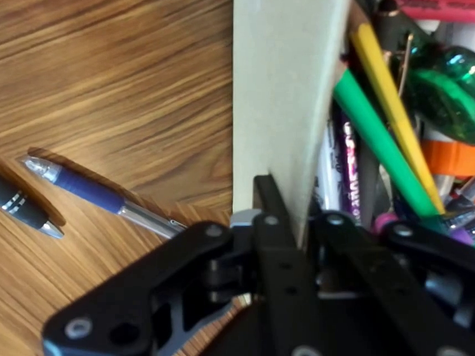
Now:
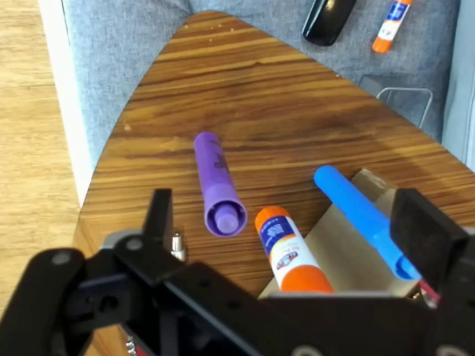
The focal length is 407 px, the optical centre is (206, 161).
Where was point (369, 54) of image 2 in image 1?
out of view
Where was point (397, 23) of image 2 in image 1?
out of view
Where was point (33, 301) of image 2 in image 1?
on the gripper
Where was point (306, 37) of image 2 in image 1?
out of view
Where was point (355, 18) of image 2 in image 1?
out of view
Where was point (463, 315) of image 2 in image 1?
on the gripper
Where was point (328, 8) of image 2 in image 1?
out of view
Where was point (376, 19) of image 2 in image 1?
out of view
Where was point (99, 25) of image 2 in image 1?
out of view
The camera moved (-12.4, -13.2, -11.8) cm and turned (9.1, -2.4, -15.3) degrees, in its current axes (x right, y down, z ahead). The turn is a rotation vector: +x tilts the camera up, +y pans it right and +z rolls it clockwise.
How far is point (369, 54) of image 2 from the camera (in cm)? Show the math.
Same point in image 1: out of view, so can't triangulate
Depth by eye ≈ 75.5 cm
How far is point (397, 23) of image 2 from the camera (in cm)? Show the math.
Same point in image 1: out of view, so can't triangulate
Depth by eye ≈ 69.7 cm
